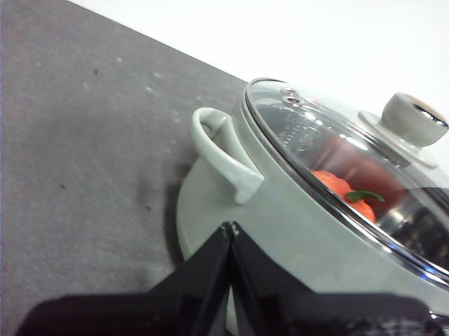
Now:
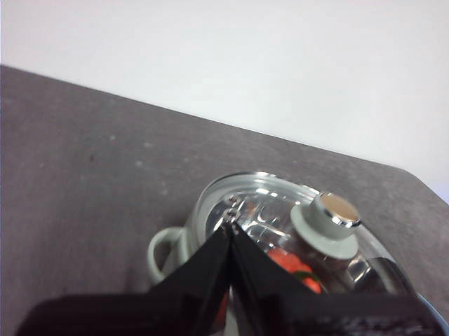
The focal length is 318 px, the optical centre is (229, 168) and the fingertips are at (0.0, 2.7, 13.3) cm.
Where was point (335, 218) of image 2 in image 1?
[426, 112]
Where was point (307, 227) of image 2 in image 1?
[383, 126]
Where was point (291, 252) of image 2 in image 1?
[340, 176]
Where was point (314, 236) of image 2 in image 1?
[394, 135]
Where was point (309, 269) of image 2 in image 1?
[362, 189]
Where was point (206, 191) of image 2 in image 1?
[251, 86]
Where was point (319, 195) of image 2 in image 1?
[398, 92]
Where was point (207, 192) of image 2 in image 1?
[253, 87]
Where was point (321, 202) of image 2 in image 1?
[404, 96]
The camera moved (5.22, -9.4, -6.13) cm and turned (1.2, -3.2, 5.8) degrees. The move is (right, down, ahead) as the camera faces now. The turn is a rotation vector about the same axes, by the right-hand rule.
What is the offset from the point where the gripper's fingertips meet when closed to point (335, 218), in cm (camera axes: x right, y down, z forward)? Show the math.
Same point in image 1: (426, 112)
Lens distortion: small
With the camera's turn undone = (426, 112) rotated by (-1.2, 3.2, -5.8) degrees = (444, 96)
Shift in y = 96 − 218 = -122 px
Pixels from centre = 96 − 168 = -72 px
Depth = (focal length × move down − pixels from centre × move ahead) / shift = (318 × (-9.4) − (-72) × (-6.13)) / (-122) = (-2989.2 − 441.36) / (-122) = -3430.56 / (-122) = 28.1 cm
Right of the camera = (x − centre x) × depth / focal length = (335 − 229) × 28.1 / 318 = 9.4 cm
Down from the camera = (y − centre y) × depth / focal length = (218 − 168) × 28.1 / 318 = 4.4 cm
Offset = (right, down, depth) − fingertips = (9.4, 4.4, 28.1) − (0.0, 2.7, 13.3) = (9.4, 1.7, 14.8) cm
If I closed now, would that point be between the fingertips? no
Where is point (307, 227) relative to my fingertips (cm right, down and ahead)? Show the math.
Same point in image 1: (383, 126)
Lens distortion: small
With the camera's turn undone = (383, 126) rotated by (-1.2, 3.2, -5.8) degrees = (400, 115)
Shift in y = 115 − 227 = -112 px
Pixels from centre = 115 − 168 = -53 px
Depth = (focal length × move down − pixels from centre × move ahead) / shift = (318 × (-9.4) − (-53) × (-6.13)) / (-112) = (-2989.2 − 324.89) / (-112) = -3314.09 / (-112) = 29.6 cm
Right of the camera = (x − centre x) × depth / focal length = (307 − 229) × 29.6 / 318 = 7.3 cm
Down from the camera = (y − centre y) × depth / focal length = (227 − 168) × 29.6 / 318 = 5.5 cm
Offset = (right, down, depth) − fingertips = (7.3, 5.5, 29.6) − (0.0, 2.7, 13.3) = (7.3, 2.8, 16.3) cm
If I closed now, would that point be between the fingertips? no
